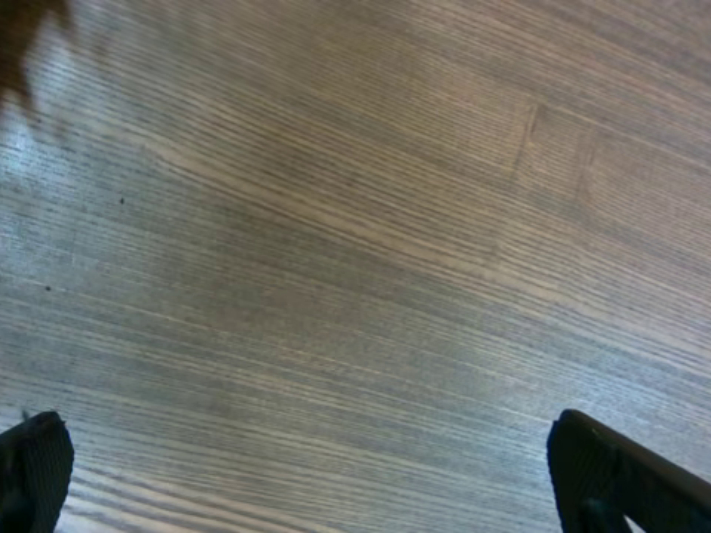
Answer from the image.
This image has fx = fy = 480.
[request] Of point column 28, row 285 and point column 403, row 373, which has the smaller depth?
[reply] point column 28, row 285
[request] how far away is point column 59, row 210 from the camera in this shot
Answer in inches. Number only.
[reply] 7.2
[request] At what distance from the camera does point column 523, row 474 appear (inches)? Number only.
[reply] 9.3
[request] From this vantage point, how far off is point column 449, row 361 (inches)? Number only.
[reply] 9.0
